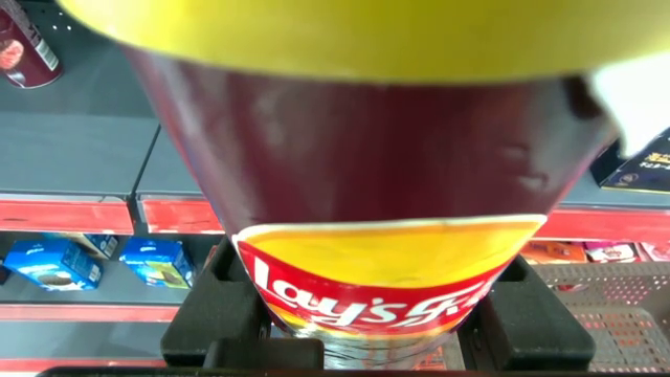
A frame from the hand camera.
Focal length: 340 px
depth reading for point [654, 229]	37 cm
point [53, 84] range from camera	46 cm
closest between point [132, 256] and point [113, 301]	Point [132, 256]
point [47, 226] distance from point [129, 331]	70 cm
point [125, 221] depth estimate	36 cm
